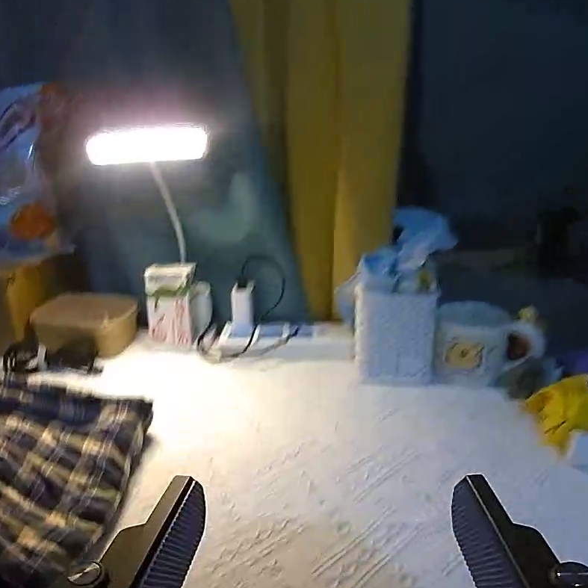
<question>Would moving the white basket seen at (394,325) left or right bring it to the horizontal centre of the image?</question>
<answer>Left</answer>
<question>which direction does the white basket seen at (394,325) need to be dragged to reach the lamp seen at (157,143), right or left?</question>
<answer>Left</answer>
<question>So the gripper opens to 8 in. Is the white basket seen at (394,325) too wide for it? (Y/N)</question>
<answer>N</answer>
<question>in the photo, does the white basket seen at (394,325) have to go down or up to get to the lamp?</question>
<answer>Up</answer>
